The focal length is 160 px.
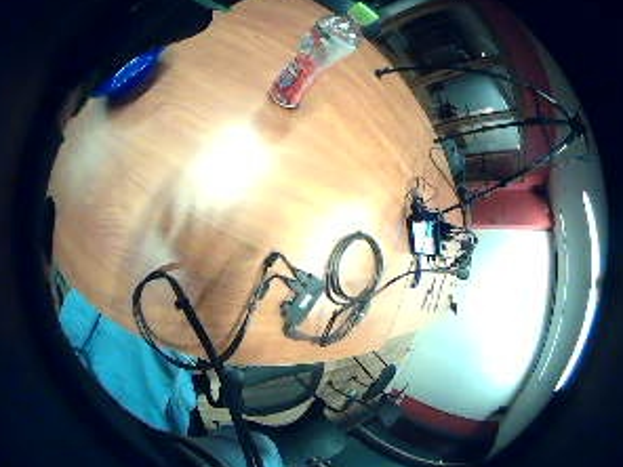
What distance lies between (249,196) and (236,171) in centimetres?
3.6

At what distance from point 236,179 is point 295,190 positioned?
8.0 cm

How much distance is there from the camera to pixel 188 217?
5.85 inches

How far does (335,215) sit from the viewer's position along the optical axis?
0.249 meters

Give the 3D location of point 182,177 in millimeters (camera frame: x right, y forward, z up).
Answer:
(-149, 144, 62)

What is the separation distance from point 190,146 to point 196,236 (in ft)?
0.366

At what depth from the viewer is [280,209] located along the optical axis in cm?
20.5

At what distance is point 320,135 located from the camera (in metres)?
0.243

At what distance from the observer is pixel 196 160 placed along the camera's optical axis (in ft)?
0.502

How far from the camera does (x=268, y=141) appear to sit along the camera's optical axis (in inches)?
7.85

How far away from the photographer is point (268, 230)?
19.6 centimetres

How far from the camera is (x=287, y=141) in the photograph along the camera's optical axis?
0.701 ft

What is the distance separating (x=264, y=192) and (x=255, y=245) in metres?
0.067

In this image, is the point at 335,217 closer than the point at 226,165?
No

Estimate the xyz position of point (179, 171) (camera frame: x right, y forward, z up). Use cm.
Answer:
(-15.3, 14.2, 7.0)

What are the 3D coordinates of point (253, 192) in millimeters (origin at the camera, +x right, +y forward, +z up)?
(-72, 189, 51)

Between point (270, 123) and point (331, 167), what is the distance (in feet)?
0.392

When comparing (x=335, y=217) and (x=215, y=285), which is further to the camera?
(x=335, y=217)

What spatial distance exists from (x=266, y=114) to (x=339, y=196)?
17.5 centimetres

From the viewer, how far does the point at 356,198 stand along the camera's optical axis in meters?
0.273
